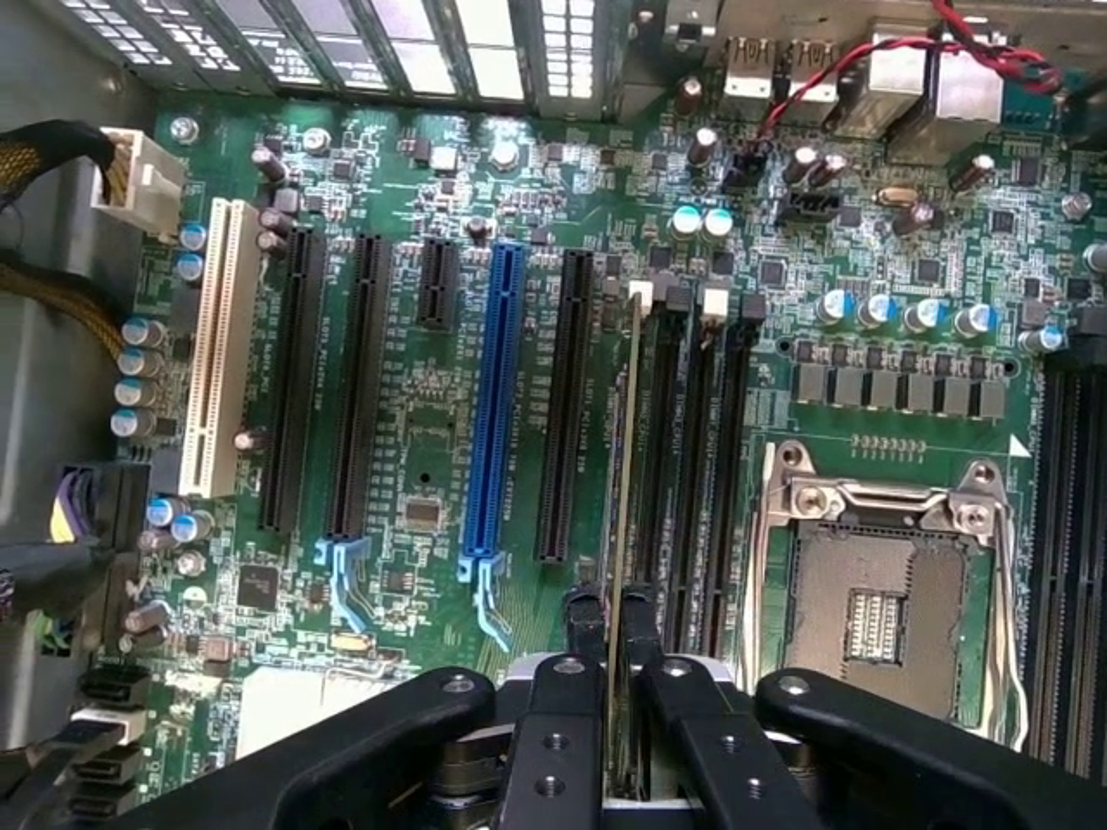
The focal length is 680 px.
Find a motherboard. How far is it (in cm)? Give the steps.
Position in the image: (531, 362)
Edge pixels: (122, 446), (1037, 447)
Apparent span = √((1037 - 122)² + (447 - 446)²) = 915 px
Physical span ≈ 27.4 cm
Depth = focal length · physical span / apparent span = 680 · 27.4 / 915 = 20.4 cm
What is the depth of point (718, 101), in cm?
19.9
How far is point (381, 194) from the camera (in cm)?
20.8
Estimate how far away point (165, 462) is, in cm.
20.1
